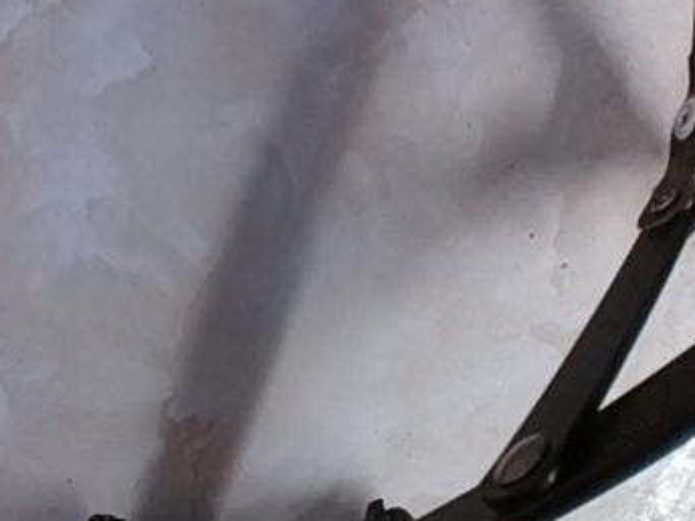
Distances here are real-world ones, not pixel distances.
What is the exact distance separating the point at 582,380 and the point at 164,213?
0.201ft

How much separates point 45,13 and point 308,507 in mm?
85

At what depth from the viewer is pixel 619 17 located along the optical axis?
0.344 ft

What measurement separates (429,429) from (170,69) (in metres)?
0.065

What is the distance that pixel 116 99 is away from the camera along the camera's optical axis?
0.098 metres

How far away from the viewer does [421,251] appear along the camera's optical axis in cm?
10.2

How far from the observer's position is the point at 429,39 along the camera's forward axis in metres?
0.102

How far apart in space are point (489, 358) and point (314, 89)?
0.047m

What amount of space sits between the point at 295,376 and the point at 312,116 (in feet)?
0.122

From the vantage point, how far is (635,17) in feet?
0.345

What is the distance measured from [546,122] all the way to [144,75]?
6.0 cm

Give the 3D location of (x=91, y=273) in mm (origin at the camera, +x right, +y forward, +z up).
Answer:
(-37, 98, -2)

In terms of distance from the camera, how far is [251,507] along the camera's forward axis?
0.101m

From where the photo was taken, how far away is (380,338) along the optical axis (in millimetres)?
102

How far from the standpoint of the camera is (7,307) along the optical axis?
97 millimetres

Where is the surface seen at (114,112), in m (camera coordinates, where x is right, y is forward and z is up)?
(-0.034, 0.098, 0.021)

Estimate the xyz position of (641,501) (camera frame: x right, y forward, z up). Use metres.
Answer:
(0.049, 0.106, -0.040)

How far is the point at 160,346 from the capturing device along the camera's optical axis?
99 mm
